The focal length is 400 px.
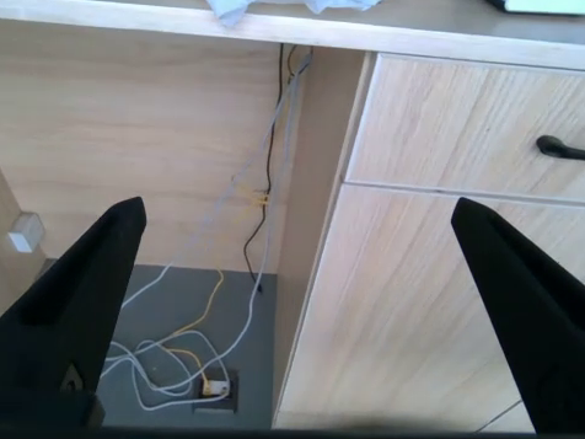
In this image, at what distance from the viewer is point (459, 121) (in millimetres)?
327

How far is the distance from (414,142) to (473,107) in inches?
1.89

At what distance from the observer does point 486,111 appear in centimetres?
32.1

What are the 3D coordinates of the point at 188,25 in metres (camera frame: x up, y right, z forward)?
(0.132, -0.071, 0.283)

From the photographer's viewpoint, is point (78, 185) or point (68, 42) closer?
point (68, 42)

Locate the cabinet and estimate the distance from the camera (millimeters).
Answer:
(420, 262), 455 millimeters

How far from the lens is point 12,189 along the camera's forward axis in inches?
41.33

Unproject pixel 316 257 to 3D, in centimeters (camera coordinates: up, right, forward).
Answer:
(-4.4, 2.7, 46.4)

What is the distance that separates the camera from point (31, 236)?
3.557ft

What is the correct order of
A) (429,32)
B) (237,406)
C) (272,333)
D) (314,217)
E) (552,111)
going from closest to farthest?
(429,32), (552,111), (314,217), (237,406), (272,333)

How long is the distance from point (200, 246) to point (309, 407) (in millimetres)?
576

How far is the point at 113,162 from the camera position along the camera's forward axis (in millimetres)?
988

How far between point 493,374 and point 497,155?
0.440 m

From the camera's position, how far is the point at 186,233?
3.791ft

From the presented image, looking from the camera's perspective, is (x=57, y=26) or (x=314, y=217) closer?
(x=314, y=217)

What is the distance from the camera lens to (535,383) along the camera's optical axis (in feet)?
0.312

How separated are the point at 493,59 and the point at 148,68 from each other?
2.316ft

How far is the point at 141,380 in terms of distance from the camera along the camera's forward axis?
1.030m
